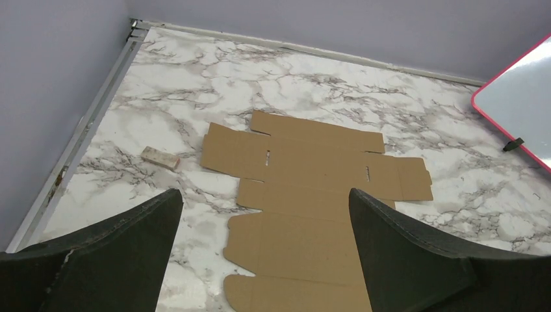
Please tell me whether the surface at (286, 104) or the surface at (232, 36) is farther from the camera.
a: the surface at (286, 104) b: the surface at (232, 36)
b
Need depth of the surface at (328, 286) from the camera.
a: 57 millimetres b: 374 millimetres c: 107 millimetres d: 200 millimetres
b
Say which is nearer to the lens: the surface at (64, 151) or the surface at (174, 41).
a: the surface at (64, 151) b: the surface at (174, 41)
a
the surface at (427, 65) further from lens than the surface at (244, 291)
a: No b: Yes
b
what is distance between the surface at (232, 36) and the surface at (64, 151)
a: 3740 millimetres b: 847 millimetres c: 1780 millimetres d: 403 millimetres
d
